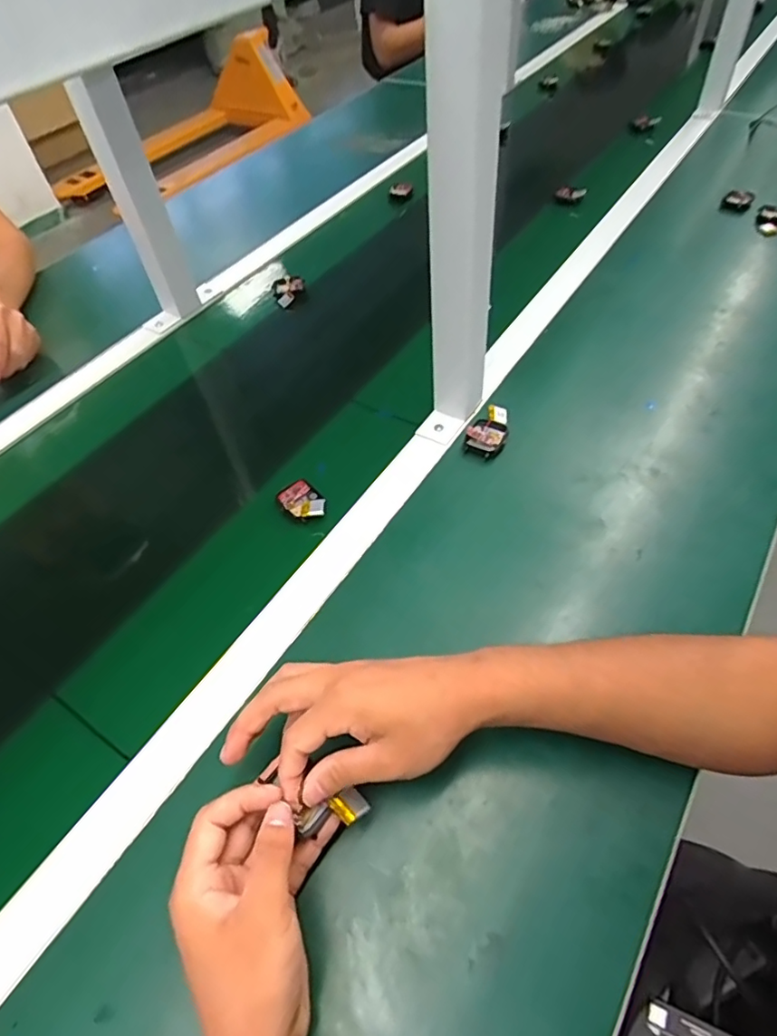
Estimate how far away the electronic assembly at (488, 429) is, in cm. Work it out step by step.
Opposite edges: (489, 404), (489, 459)
True size ≈ 5.6 cm
Size in the image = 459 - 404 = 55 px
Focal length ≈ 560 px
Depth = focal length × true size / size in the image = 560 × 5.6 / 55 = 57.0 cm
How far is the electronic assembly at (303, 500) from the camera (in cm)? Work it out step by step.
Opposite edges: (275, 500), (326, 500)
True size ≈ 4.9 cm
Size in the image = 326 - 275 = 51 px
Depth = focal length × true size / size in the image = 560 × 4.9 / 51 = 53.8 cm
